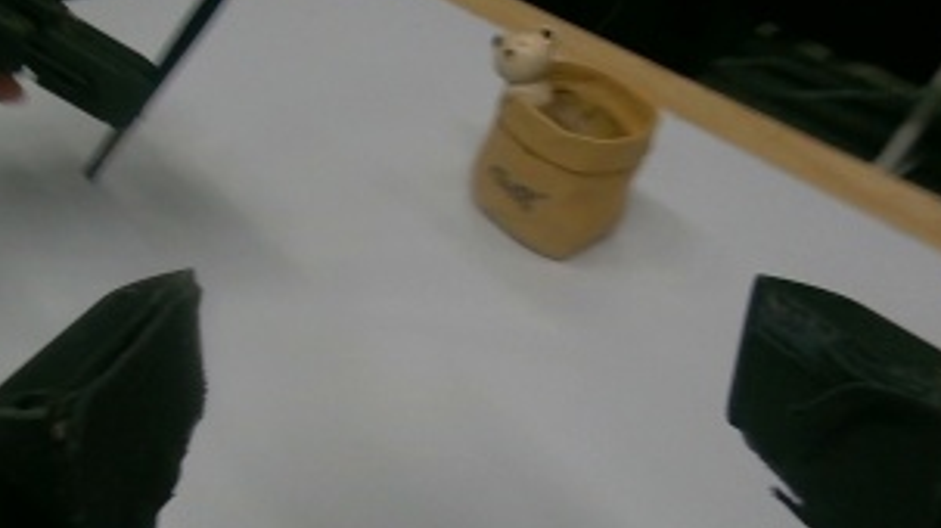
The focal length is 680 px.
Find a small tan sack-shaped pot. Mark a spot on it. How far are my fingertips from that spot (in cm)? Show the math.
Where the fingertips would meet: at (452, 330), depth ≈ 11.2 cm
Small tan sack-shaped pot: at (563, 150), depth ≈ 31.4 cm
Forward = object depth − fingertip depth = 31.4 − 11.2 = 20.2 cm
Right of the fingertips ≈ 6.8 cm
Down from the fingertips ≈ -6.9 cm
Total distance = √(forward² + right² + down²) = √(20.2² + 6.8² + (-6.9)²) = 22.4 cm
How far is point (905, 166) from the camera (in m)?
1.523
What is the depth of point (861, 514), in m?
0.071
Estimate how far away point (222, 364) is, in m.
0.298
